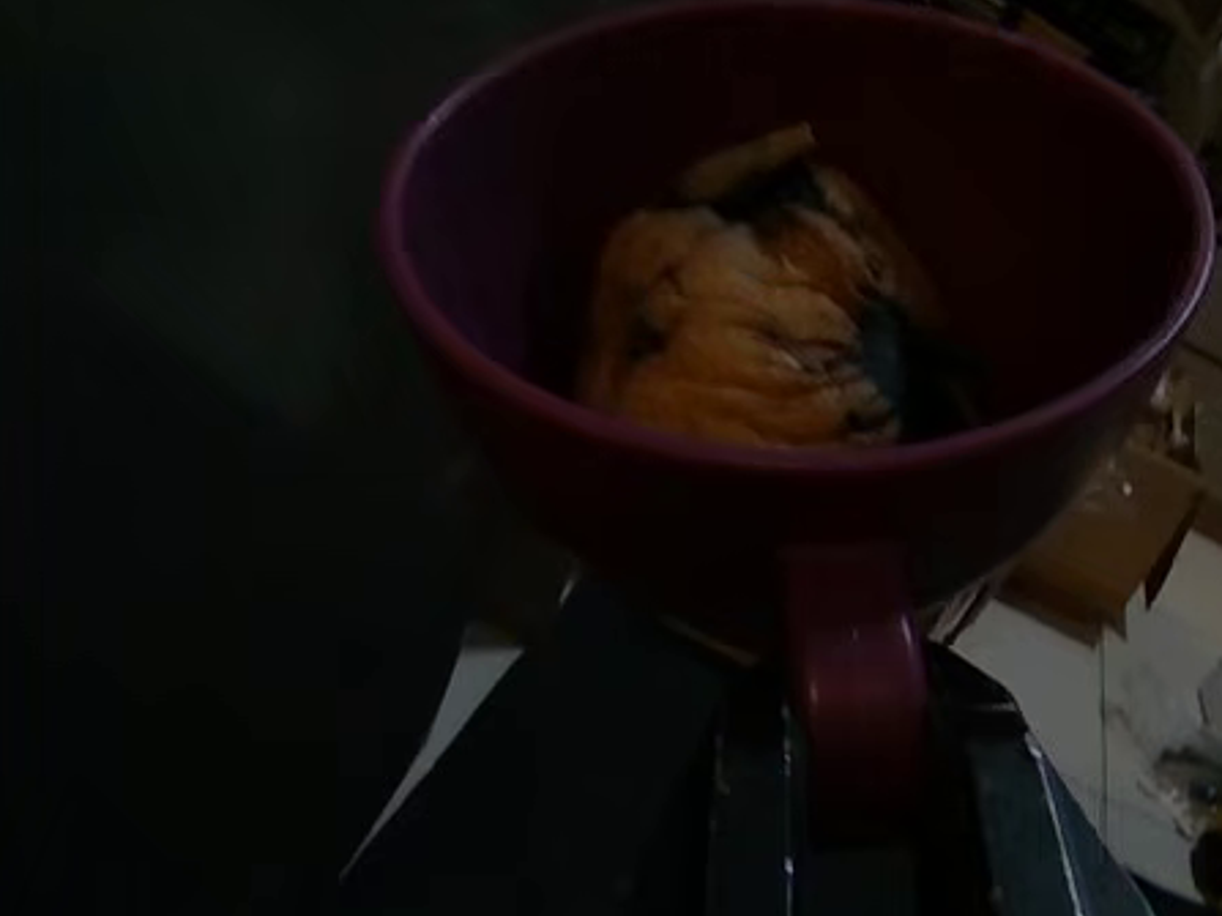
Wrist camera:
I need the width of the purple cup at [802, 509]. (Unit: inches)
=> approximately 3.2 inches
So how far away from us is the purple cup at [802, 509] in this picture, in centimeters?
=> approximately 10.2 centimeters
